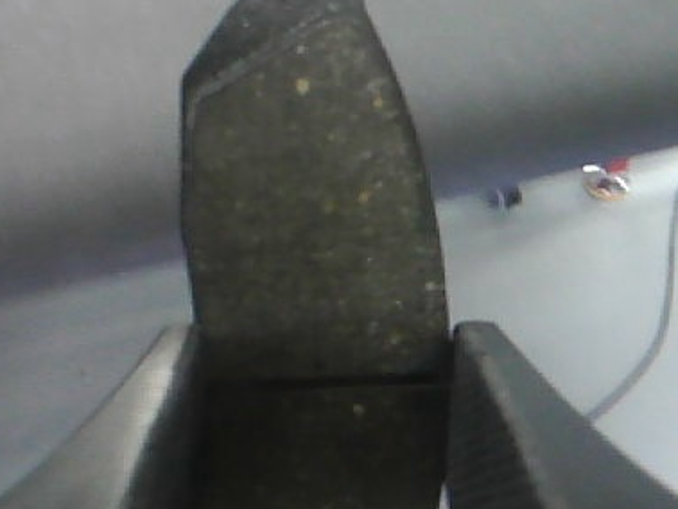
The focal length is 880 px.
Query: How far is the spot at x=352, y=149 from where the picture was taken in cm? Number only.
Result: 11.8
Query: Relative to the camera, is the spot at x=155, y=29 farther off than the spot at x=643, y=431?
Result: No.
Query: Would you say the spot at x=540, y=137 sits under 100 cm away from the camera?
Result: Yes.
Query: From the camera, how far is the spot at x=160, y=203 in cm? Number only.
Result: 46.6
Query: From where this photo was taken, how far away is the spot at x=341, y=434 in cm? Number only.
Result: 12.5
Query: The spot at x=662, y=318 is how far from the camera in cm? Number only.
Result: 151.9
